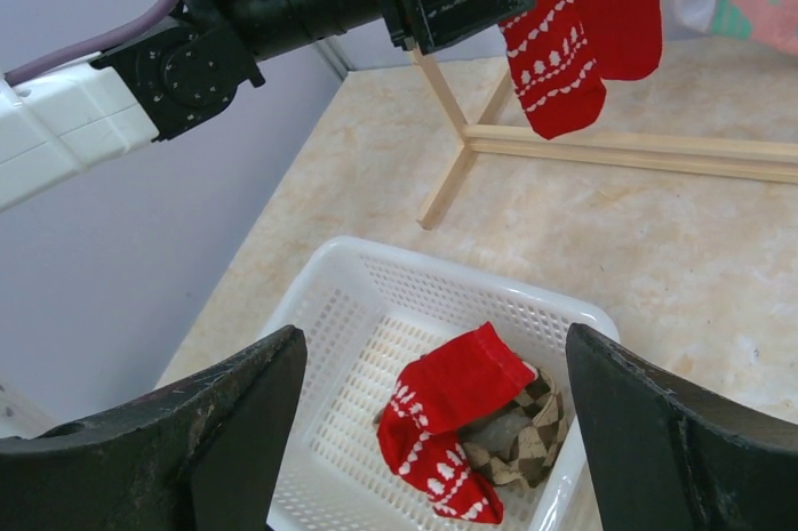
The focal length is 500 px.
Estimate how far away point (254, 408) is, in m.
0.107
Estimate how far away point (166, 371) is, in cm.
74.0
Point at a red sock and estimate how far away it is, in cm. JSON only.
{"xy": [560, 90], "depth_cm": 41.2}
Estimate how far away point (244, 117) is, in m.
0.831
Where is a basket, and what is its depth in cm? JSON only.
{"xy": [378, 302], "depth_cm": 59.1}
